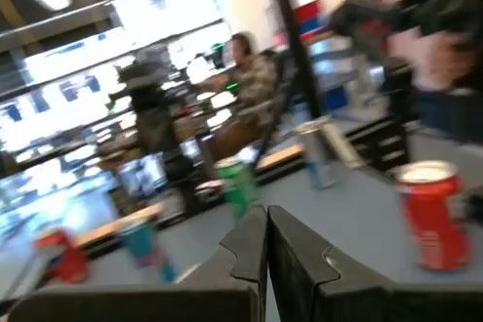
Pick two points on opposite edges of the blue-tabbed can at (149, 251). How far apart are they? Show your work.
Real size ~ 4.5 cm
Edge pixels: (134, 259), (159, 247)
Size in pixels = sqrt((159 - 134)**2 + (259 - 247)**2) = 28 px
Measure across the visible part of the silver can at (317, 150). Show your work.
Real size ~ 14.6 cm
Edge pixels: (309, 121), (327, 187)
Size in pixels = sqrt((327 - 309)**2 + (187 - 121)**2) = 68 px
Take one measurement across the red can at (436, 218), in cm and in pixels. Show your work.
Real size ~ 13.0 cm
Edge pixels: (424, 161), (447, 269)
Size in pixels = sqrt((447 - 424)**2 + (269 - 161)**2) = 110 px
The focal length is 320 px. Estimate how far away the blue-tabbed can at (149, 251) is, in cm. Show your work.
Depth = focal length * real size / size in pixels = 320 * 4.5 / 28 = 51.4 cm
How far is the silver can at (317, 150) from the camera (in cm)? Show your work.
Depth = focal length * real size / size in pixels = 320 * 14.6 / 68 = 68.7 cm
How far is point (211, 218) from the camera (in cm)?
71.8
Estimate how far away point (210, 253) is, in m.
0.59
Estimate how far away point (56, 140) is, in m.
3.55
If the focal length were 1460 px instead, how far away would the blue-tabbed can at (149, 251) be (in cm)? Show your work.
Depth = focal length * real size / size in pixels = 1460 * 4.5 / 28 = 234.6 cm
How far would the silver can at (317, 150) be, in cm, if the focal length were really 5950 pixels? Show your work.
Depth = focal length * real size / size in pixels = 5950 * 14.6 / 68 = 1277.5 cm
